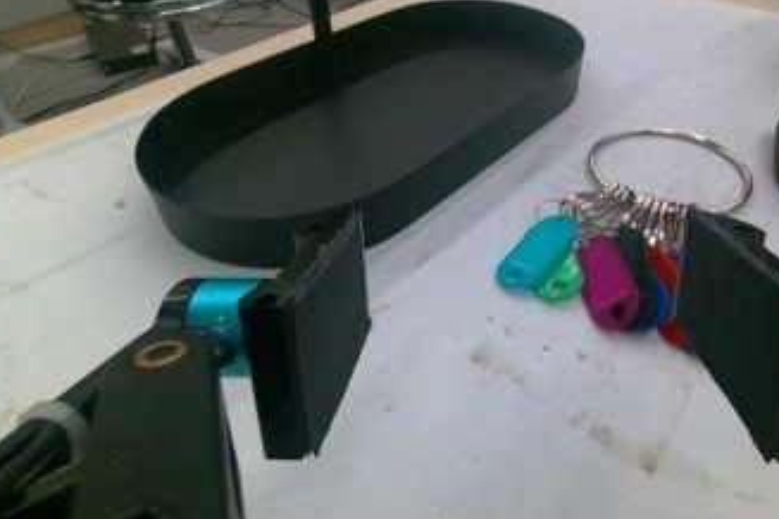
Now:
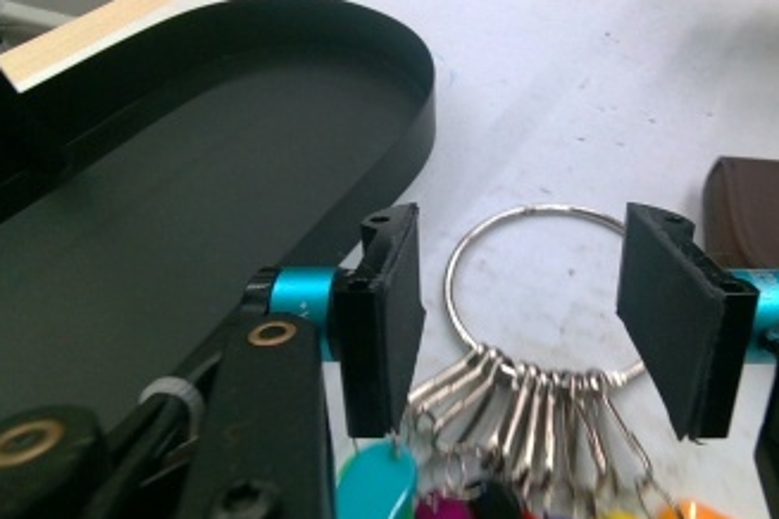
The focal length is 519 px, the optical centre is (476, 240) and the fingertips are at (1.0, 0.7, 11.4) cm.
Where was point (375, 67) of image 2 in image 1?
[530, 51]
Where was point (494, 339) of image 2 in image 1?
[623, 186]
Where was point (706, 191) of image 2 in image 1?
[778, 126]
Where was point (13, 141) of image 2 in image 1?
[317, 63]
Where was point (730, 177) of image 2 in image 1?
out of view
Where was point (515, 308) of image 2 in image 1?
[637, 176]
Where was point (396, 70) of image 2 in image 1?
[547, 53]
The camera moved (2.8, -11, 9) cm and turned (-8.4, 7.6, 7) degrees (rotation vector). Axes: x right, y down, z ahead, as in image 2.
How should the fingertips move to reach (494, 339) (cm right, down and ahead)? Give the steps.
Same point in image 1: (623, 186)
Lens distortion: small
With the camera's turn undone = (623, 186) rotated by (8.4, -7.6, -7) degrees = (542, 96)
Disparity in y = 96 - 339 = -243 px
Pixels from centre = 96 - 240 = -144 px
Depth = (focal length * move down - pixels from centre * move ahead) / disparity = (519 * (-11) - (-144) * 9) / (-243) = (-5709 - (-1296)) / (-243) = -4413 / (-243) = 18.2 cm
Right of the camera = (x - centre x) * depth / focal length = (494 - 476) * 18.2 / 519 = 0.6 cm
Down from the camera = (y - centre y) * depth / focal length = (339 - 240) * 18.2 / 519 = 3.5 cm
Offset = (right, down, depth) - fingertips = (0.6, 3.5, 18.2) - (1.0, 0.7, 11.4) = (-0.4, 2.8, 6.8) cm
Is that point where the fingertips would close? no
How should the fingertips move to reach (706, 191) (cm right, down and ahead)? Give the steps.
Same point in image 1: (778, 126)
Lens distortion: small
With the camera's turn undone = (778, 126) rotated by (8.4, -7.6, -7) degrees = (684, 21)
Disparity in y = 21 - 191 = -170 px
Pixels from centre = 21 - 240 = -219 px
Depth = (focal length * move down - pixels from centre * move ahead) / disparity = (519 * (-11) - (-219) * 9) / (-170) = (-5709 - (-1971)) / (-170) = -3738 / (-170) = 22.0 cm
Right of the camera = (x - centre x) * depth / focal length = (706 - 476) * 22.0 / 519 = 9.7 cm
Down from the camera = (y - centre y) * depth / focal length = (191 - 240) * 22.0 / 519 = -2.1 cm
Offset = (right, down, depth) - fingertips = (9.7, -2.1, 22.0) - (1.0, 0.7, 11.4) = (8.7, -2.8, 10.6) cm
Is that point where the fingertips would close? no
